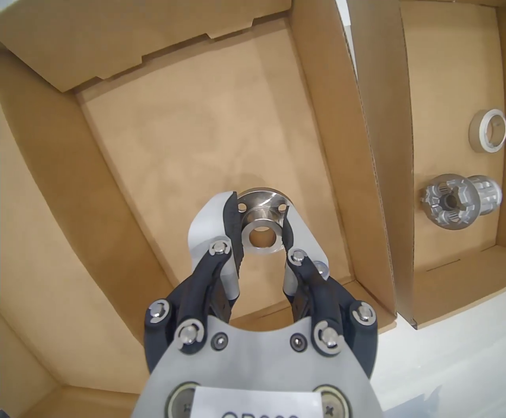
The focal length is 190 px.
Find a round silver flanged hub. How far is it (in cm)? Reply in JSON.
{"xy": [262, 208], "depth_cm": 13.6}
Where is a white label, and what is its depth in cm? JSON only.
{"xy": [211, 402], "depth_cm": 4.5}
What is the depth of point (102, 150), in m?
0.163
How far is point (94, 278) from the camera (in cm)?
12.9
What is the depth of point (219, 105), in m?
0.168
